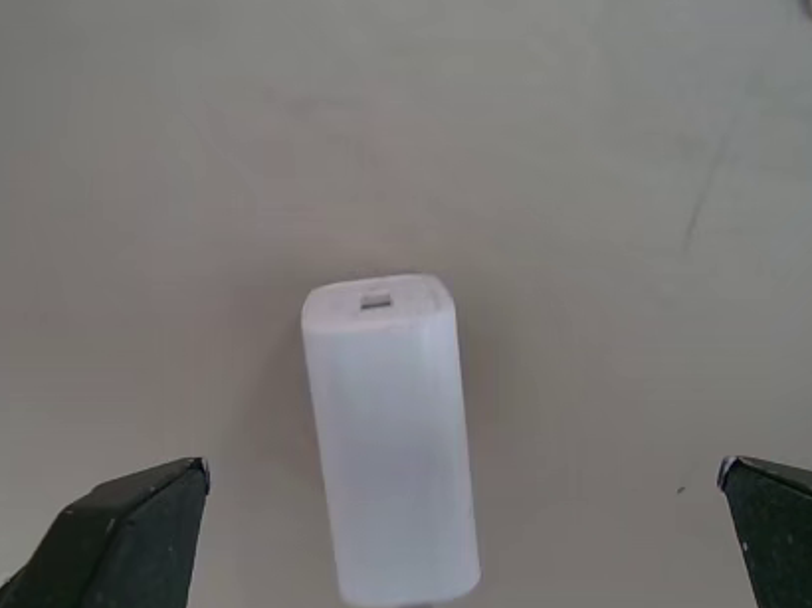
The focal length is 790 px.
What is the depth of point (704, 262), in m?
0.15
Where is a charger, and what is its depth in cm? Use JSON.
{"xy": [393, 438], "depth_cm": 11.9}
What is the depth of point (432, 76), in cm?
13.3
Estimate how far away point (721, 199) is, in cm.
14.2
